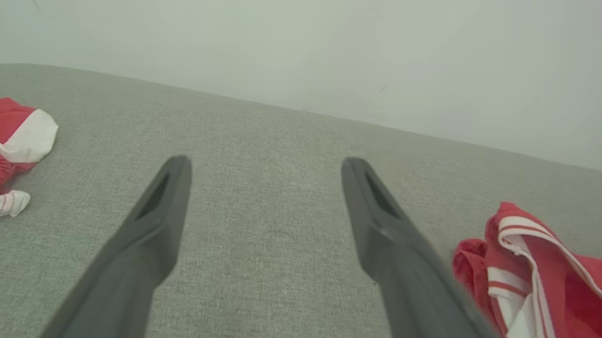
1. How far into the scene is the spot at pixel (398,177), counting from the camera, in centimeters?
36.8 centimeters.
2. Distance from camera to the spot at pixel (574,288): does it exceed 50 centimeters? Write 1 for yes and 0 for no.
0
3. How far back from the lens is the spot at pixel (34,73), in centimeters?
38.7 centimeters.
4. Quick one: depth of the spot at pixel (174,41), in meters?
0.575 meters.
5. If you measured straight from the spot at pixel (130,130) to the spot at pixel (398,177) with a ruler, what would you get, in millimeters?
254 millimeters.
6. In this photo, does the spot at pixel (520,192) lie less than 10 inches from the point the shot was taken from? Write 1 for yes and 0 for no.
0
